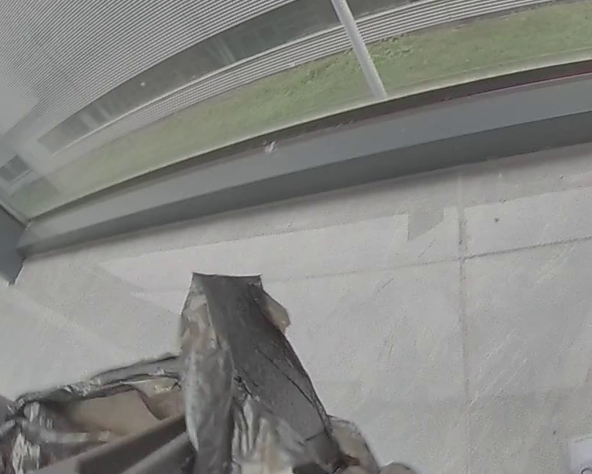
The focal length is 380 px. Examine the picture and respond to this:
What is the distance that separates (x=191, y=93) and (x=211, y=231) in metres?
0.199

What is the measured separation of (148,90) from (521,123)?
0.512m

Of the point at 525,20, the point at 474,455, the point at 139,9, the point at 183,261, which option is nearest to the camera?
the point at 474,455

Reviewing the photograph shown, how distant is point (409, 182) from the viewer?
0.434 meters

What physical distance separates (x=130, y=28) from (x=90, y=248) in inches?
19.17

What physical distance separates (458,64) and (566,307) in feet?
0.981

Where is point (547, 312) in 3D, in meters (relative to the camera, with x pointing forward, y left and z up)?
(0.270, -0.206, -0.070)

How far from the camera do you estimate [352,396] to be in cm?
33.7

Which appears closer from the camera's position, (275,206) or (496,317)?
(496,317)

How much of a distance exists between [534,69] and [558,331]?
0.999 ft

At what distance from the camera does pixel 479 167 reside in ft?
1.274

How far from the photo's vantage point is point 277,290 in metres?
0.463

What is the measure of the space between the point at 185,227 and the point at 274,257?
8.56 inches

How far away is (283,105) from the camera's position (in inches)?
20.19

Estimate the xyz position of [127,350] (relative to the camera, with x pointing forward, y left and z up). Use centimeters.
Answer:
(56.5, 25.2, -16.2)

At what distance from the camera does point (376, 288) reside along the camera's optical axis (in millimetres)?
385

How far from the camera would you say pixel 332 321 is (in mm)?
392

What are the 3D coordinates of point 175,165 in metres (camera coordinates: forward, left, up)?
(0.670, 0.210, 0.117)

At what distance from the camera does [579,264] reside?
27.1 cm

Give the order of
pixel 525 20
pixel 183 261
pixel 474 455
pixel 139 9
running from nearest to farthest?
1. pixel 474 455
2. pixel 525 20
3. pixel 139 9
4. pixel 183 261

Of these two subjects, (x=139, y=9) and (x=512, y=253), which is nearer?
(x=512, y=253)

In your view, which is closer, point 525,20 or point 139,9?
point 525,20

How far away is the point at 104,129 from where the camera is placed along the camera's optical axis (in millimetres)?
650
